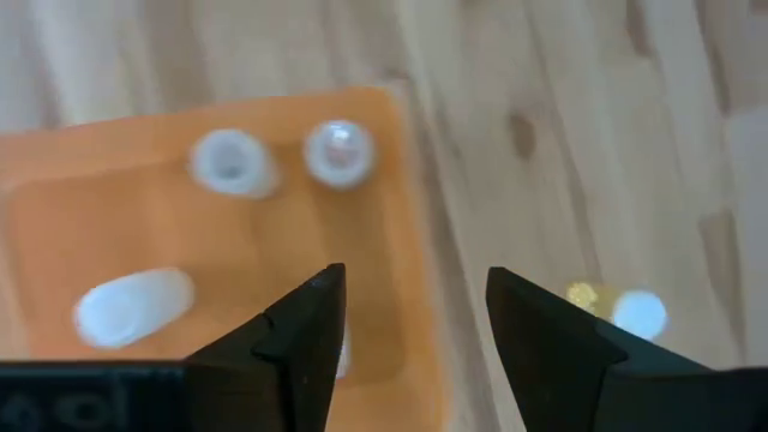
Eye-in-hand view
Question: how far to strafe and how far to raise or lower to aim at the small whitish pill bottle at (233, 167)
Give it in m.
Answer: 0.089 m left, 0.013 m up

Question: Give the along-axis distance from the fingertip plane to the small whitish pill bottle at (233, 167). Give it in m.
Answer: 0.098 m

